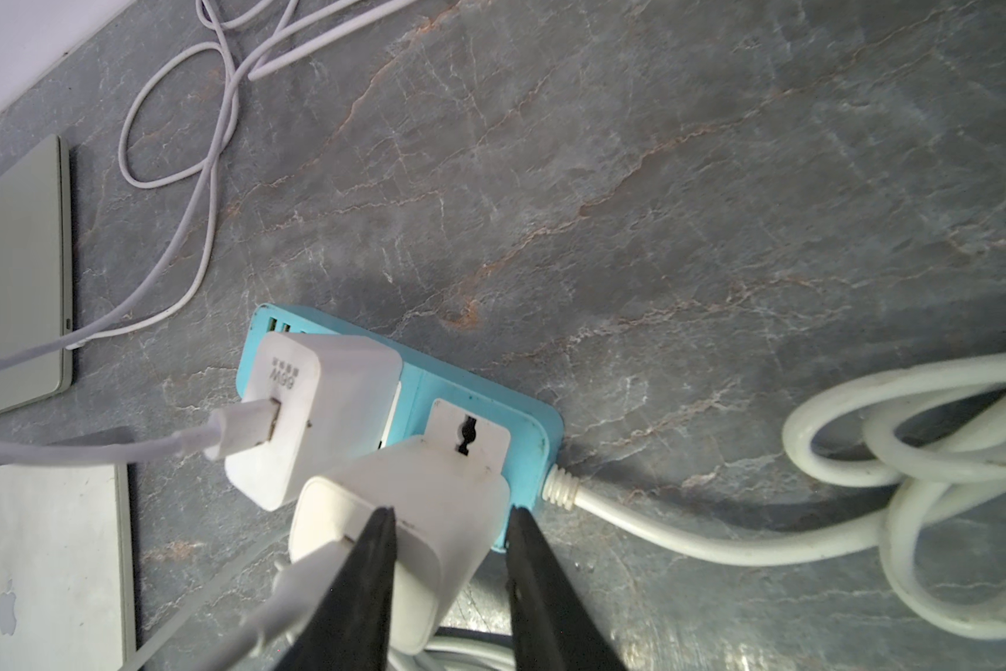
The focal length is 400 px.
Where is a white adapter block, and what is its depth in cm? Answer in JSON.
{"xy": [446, 491], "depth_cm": 11.7}
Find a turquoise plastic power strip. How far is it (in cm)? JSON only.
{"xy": [528, 417], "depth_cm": 14.3}
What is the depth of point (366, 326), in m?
0.211
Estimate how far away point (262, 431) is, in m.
0.124
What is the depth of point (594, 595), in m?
0.156
